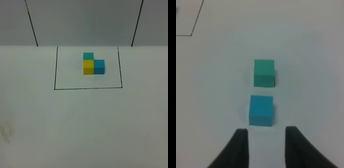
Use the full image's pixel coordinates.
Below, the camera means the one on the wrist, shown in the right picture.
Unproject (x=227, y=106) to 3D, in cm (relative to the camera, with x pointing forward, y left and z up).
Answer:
(39.8, 7.5, -5.1)

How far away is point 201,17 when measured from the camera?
60.5cm

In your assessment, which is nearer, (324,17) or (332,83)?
(332,83)

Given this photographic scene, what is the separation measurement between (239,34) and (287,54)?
16.9cm

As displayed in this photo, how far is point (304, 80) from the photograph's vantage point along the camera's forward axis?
45.3cm

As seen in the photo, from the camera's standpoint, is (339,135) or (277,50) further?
(277,50)

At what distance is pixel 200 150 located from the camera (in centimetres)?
33.9

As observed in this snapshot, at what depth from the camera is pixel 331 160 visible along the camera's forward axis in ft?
1.115

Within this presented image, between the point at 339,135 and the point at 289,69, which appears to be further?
the point at 289,69

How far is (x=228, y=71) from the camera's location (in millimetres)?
462

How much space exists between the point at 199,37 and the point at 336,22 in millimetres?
463

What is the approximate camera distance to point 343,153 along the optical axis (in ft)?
1.140

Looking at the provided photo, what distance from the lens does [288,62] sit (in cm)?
49.0

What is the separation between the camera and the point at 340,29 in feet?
1.938

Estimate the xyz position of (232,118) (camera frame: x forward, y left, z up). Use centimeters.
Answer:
(38.1, 5.9, -7.5)

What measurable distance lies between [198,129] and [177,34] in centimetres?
33.5

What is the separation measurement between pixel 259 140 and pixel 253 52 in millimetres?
254
